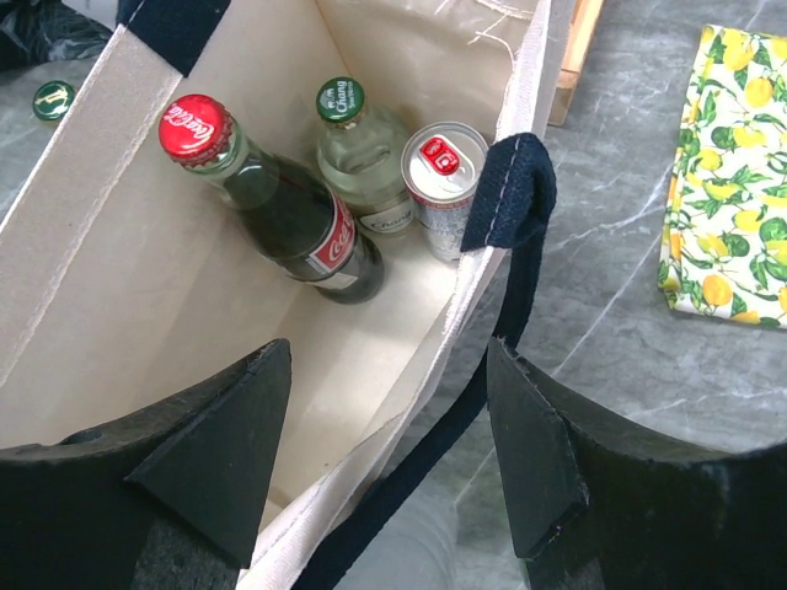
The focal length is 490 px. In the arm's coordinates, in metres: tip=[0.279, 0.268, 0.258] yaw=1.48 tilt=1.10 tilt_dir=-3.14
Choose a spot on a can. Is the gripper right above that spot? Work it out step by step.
Can: at (444, 156)
Going straight down, the gripper lands at: (452, 380)
Offset right in the image ≈ 0.009 m
Offset up in the image ≈ 0.123 m
Image right, in the arm's axes = (cos(yaw), sin(yaw)) = (cos(1.48), sin(1.48)) = (0.091, 0.996)
Image up, in the arm's axes = (-sin(yaw), cos(yaw)) = (-0.996, 0.091)
Move = offset right × image right + offset up × image up = 0.009 × (0.091, 0.996) + 0.123 × (-0.996, 0.091) = (-0.122, 0.020) m
New position = tip + move = (0.279, 0.268) + (-0.122, 0.020) = (0.157, 0.288) m
Distance to move = √((-0.122)² + 0.020²) = 0.124 m
Lined up (within 0.02 m)? 0.124 ≥ 0.02, so no
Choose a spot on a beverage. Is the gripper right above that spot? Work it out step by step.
Beverage: at (301, 228)
Going straight down, the gripper lands at: (452, 380)
Offset right in the image ≈ -0.064 m
Offset up in the image ≈ 0.074 m
Image right, in the arm's axes = (cos(yaw), sin(yaw)) = (cos(1.48), sin(1.48)) = (0.091, 0.996)
Image up, in the arm's axes = (-sin(yaw), cos(yaw)) = (-0.996, 0.091)
Move = offset right × image right + offset up × image up = -0.064 × (0.091, 0.996) + 0.074 × (-0.996, 0.091) = (-0.080, -0.057) m
New position = tip + move = (0.279, 0.268) + (-0.080, -0.057) = (0.199, 0.211) m
Distance to move = √((-0.080)² + (-0.057)²) = 0.098 m
Lined up (within 0.02 m)? 0.098 ≥ 0.02, so no
